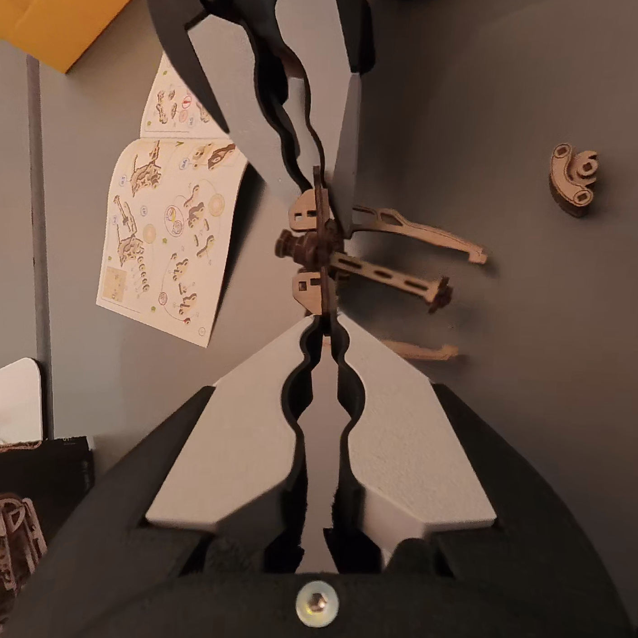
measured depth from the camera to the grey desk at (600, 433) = 148 mm.
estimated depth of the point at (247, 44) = 166 mm.
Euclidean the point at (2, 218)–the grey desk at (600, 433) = 588 mm.
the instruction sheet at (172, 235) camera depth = 286 mm.
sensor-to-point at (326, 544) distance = 194 mm.
